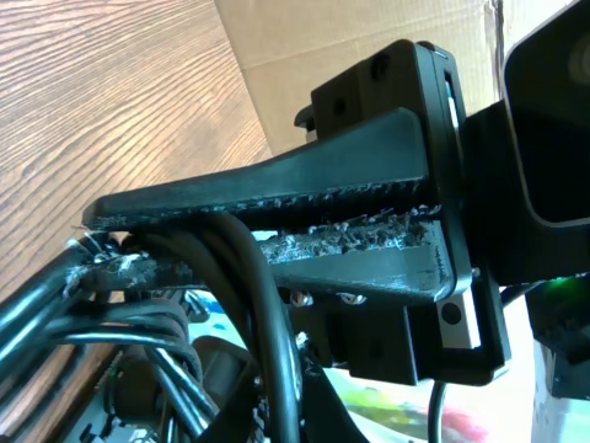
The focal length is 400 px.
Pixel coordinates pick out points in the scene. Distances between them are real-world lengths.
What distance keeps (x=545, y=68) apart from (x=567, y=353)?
148 mm

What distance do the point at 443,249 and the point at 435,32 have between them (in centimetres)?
64.2

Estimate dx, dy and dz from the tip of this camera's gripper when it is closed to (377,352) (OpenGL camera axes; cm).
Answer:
(3.0, -0.9, -3.7)

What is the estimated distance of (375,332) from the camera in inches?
5.19

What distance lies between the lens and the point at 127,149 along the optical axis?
1.578 ft

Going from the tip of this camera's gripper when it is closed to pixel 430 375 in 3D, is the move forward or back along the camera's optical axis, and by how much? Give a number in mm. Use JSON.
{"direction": "forward", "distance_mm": 27}

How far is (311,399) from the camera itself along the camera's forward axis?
2.63 inches

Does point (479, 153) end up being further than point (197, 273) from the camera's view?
Yes

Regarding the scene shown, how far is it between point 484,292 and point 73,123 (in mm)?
434

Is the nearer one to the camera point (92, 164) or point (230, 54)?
point (92, 164)

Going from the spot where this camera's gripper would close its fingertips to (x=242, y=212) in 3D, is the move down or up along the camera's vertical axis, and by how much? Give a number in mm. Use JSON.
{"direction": "up", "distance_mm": 36}

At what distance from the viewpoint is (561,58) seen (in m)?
0.081

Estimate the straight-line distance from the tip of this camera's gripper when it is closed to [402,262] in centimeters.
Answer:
3.7

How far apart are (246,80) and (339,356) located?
716mm

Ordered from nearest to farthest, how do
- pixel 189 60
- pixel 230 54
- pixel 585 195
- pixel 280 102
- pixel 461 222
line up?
pixel 585 195, pixel 461 222, pixel 189 60, pixel 230 54, pixel 280 102

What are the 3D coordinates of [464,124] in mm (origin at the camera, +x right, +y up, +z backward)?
(51, 29, -121)

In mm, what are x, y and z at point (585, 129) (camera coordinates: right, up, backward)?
(58, 18, -80)

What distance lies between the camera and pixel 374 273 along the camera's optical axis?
0.094m

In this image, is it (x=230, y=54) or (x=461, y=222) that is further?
(x=230, y=54)

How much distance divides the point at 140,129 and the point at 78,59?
0.340 ft

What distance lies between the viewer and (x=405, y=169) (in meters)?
0.101

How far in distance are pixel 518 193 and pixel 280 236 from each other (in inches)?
2.59

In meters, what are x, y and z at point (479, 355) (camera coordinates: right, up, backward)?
(0.053, -0.038, -0.113)

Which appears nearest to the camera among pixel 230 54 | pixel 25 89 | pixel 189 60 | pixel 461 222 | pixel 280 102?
pixel 461 222

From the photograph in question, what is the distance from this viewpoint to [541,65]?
85 millimetres

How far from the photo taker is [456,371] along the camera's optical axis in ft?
0.382

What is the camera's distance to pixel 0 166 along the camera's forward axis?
0.346 meters
